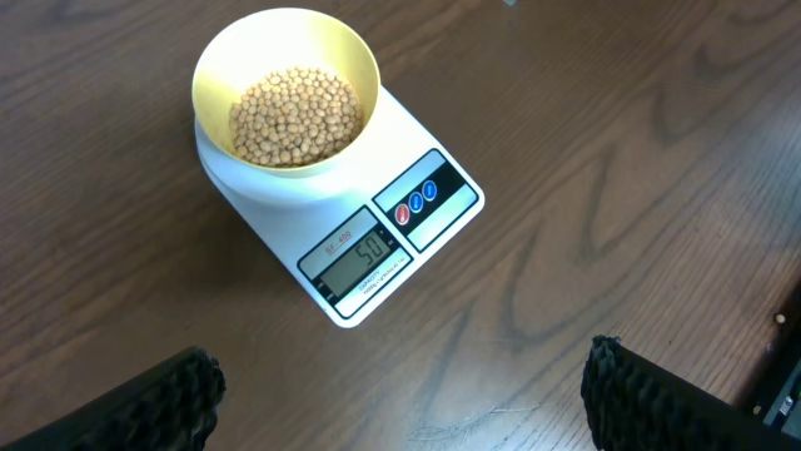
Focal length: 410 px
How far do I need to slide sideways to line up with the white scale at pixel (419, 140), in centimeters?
1.3 centimeters to the right
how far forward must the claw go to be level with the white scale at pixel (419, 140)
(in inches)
Approx. 9.9 inches
